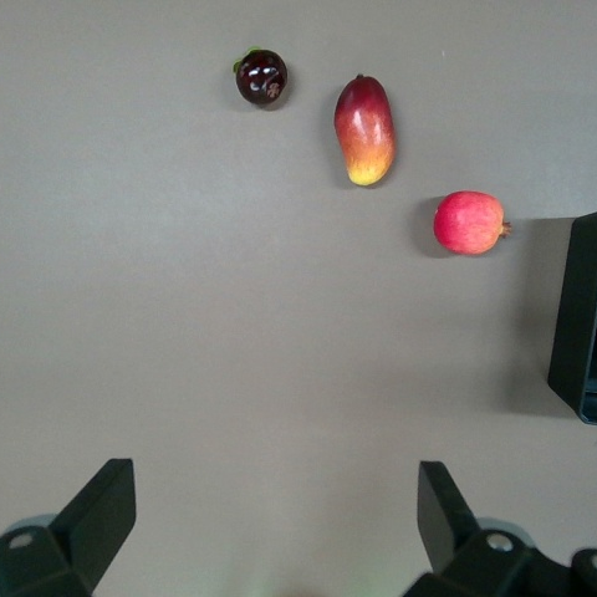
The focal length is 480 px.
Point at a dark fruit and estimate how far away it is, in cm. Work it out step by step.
Location: (261, 75)
Opposite edges: (242, 95), (280, 57)
Span in the image = sqrt((280 - 242)^2 + (95 - 57)^2) = 54 px
Real span: about 6.1 cm
Depth = focal length * real span / span in the image = 480 * 6.1 / 54 = 54.2 cm
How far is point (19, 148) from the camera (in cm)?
62.7
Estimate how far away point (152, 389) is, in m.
0.661
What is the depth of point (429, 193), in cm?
60.3
